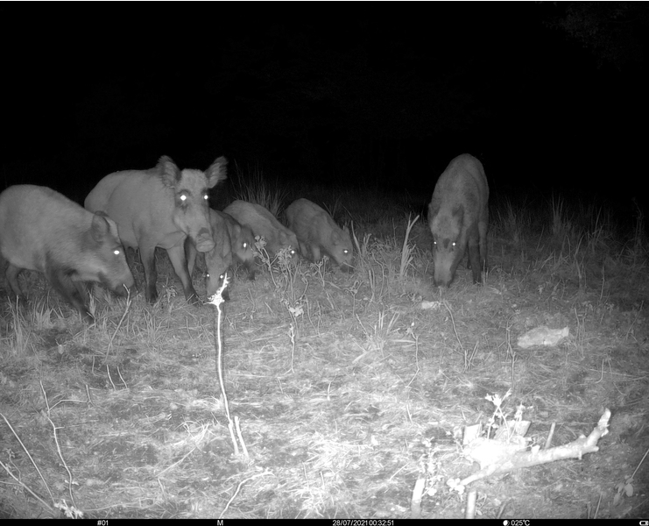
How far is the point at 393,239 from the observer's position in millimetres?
8258

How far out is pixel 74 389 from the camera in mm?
4441

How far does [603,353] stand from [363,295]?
2485 millimetres

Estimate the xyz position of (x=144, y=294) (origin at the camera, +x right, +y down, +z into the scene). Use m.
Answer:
(-2.05, 0.36, 6.65)

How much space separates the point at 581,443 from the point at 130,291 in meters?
4.74

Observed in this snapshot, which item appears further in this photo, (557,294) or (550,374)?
(557,294)

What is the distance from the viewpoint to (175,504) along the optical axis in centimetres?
317

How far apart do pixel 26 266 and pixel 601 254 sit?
7055 millimetres

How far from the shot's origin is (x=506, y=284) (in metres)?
6.66

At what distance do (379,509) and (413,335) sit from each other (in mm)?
1968

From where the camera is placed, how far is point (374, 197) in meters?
13.1

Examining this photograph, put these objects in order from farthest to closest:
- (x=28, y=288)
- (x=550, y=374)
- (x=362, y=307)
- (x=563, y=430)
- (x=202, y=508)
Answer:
(x=28, y=288), (x=362, y=307), (x=550, y=374), (x=563, y=430), (x=202, y=508)

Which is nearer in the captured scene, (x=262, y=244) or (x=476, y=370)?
(x=476, y=370)

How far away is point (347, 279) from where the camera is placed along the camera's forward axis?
7.18m

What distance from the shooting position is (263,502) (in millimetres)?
3160

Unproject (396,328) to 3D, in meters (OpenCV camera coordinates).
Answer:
(0.68, 0.61, 5.49)

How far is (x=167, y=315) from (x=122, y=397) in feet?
5.09

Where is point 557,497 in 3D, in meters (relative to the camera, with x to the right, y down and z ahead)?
(1.25, 1.26, 3.14)

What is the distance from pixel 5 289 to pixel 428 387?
5502 mm

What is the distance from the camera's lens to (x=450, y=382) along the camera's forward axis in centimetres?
444

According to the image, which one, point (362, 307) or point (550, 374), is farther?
point (362, 307)

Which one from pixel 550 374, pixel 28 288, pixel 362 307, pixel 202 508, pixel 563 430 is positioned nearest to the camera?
pixel 202 508

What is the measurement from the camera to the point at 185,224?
6195 mm
